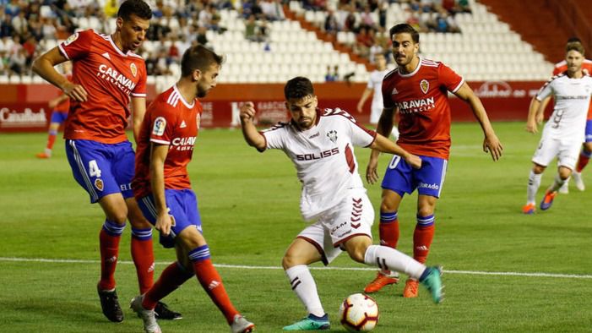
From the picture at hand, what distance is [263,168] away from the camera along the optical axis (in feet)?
76.8

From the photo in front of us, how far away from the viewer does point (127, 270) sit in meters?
10.9

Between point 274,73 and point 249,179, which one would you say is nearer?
point 249,179

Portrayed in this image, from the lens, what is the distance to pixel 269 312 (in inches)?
337

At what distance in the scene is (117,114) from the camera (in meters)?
8.82

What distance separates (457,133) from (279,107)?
673cm

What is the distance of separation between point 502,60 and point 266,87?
1339 cm

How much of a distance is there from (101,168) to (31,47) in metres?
27.8

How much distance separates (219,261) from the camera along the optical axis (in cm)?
1142

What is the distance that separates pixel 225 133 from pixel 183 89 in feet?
90.8

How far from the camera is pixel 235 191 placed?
18953 millimetres

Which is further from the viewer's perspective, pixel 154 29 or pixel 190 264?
pixel 154 29

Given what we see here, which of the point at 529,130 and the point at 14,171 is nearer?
the point at 529,130

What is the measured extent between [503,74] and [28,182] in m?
29.5

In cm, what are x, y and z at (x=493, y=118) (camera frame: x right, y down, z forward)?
(765, -185, 4159)

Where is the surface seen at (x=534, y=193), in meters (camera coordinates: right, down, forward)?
(3.51, 0.40, 15.85)

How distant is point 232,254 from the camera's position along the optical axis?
11.9 meters

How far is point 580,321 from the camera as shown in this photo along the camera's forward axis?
7.94 metres

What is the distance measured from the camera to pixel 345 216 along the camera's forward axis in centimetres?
809

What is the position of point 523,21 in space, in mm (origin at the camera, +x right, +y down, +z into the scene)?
(10234, -6525, 48406)

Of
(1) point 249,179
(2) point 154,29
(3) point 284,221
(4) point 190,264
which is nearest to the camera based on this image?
(4) point 190,264

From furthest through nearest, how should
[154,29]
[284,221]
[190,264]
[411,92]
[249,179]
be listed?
[154,29], [249,179], [284,221], [411,92], [190,264]

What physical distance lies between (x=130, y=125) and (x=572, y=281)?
27.0 m
